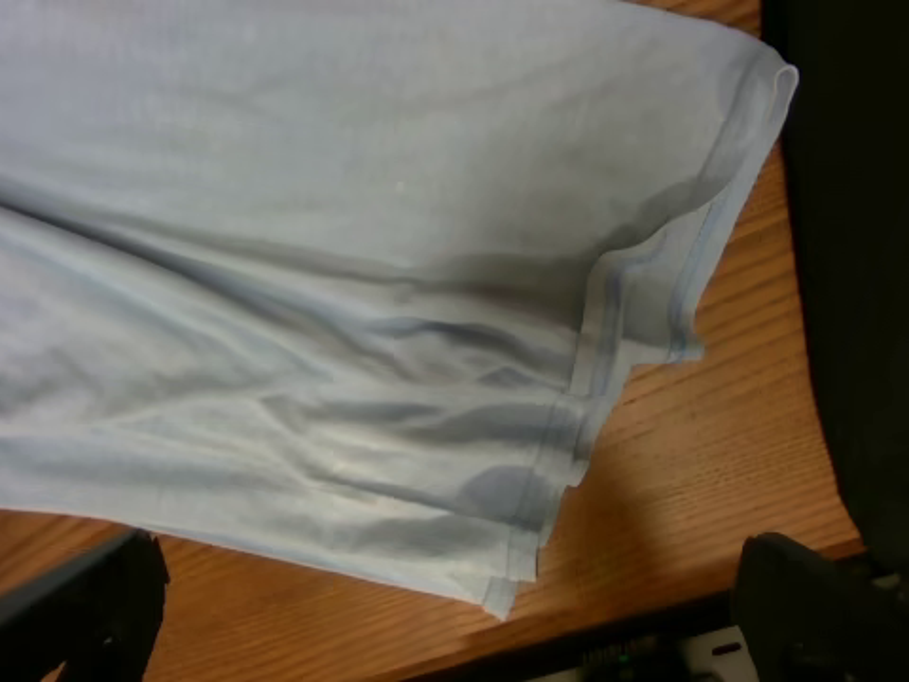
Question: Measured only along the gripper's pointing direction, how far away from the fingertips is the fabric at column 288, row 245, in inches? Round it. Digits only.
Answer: 9

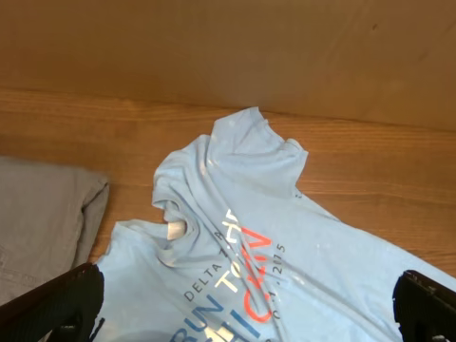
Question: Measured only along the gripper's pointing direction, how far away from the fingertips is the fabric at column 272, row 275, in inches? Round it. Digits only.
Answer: 12

